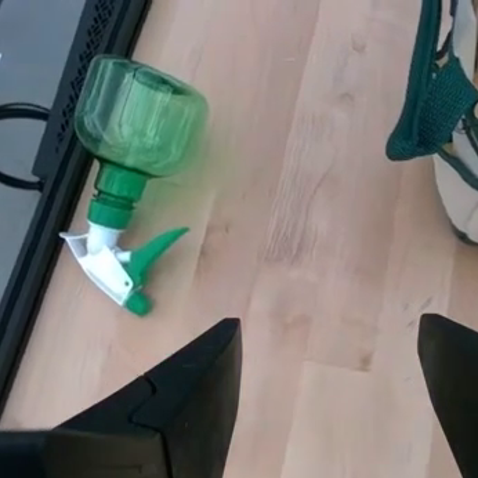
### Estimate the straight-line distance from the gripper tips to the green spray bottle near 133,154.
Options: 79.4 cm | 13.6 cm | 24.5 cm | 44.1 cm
24.5 cm

